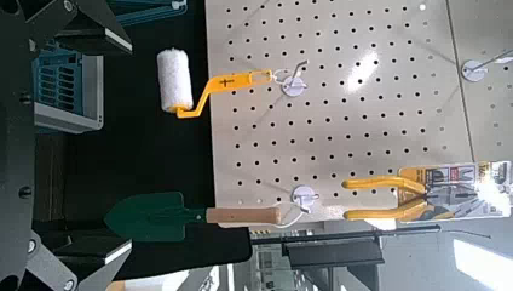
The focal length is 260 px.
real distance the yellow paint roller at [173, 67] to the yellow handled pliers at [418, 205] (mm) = 357
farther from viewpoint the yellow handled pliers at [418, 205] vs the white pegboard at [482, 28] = white pegboard
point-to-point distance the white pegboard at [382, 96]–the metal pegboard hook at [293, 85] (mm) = 142
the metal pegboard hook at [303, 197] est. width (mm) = 37
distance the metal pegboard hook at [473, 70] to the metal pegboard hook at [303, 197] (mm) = 331
